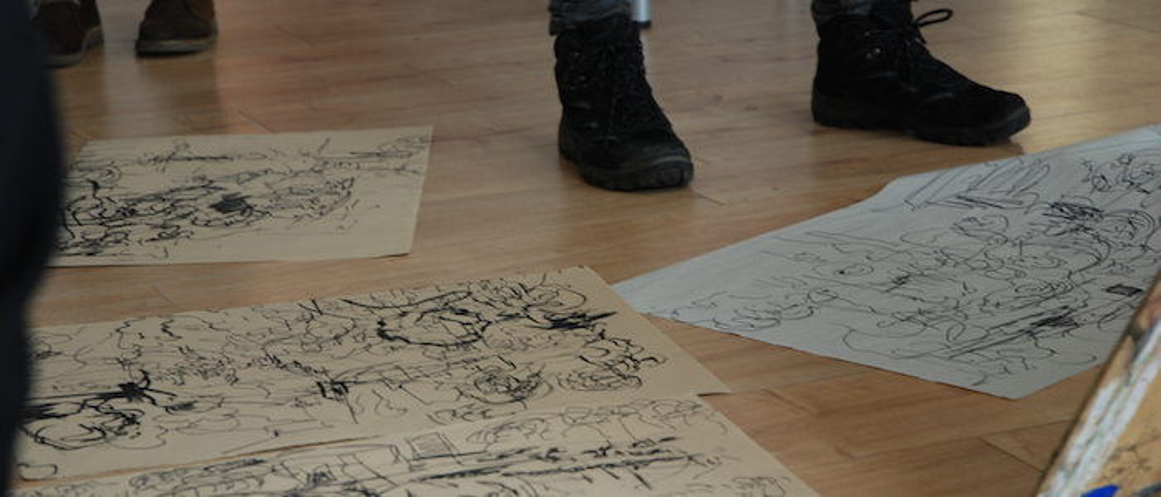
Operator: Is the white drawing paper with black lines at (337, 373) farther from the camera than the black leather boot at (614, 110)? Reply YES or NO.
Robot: NO
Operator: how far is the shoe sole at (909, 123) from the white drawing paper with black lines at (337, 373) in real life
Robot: 0.98 m
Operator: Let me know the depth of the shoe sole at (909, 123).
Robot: 2.27 m
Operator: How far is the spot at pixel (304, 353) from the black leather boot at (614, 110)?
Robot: 0.65 m
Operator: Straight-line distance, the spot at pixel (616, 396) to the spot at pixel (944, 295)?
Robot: 0.39 m
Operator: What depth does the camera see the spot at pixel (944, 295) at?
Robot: 1.74 m
